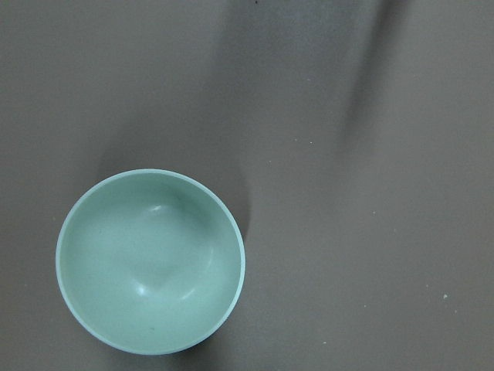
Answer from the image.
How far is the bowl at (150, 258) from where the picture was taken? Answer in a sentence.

The bowl at (150, 258) lies at roughly 0.301 m from the camera.

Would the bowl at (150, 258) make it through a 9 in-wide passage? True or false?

true

